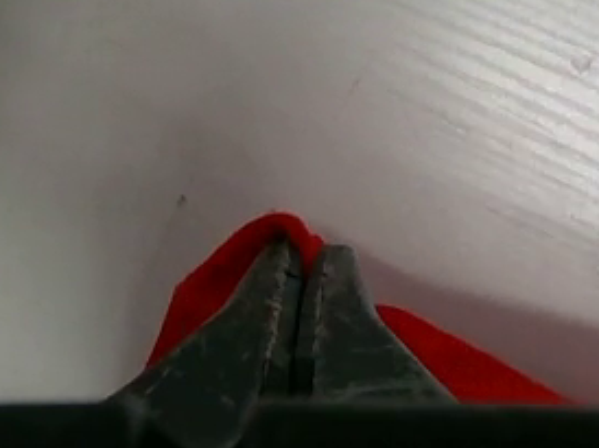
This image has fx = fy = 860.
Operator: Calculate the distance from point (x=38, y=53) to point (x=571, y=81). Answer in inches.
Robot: Somewhere around 4.6 inches.
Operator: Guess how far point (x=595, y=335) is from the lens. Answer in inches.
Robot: Maybe 7.5 inches.
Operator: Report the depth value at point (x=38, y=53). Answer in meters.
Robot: The depth is 0.190 meters.
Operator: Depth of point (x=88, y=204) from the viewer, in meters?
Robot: Point (x=88, y=204) sits about 0.195 meters away.
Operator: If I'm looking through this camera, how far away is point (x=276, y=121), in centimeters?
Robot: Approximately 18.7 centimeters.
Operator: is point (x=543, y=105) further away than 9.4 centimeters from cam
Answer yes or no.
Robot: yes
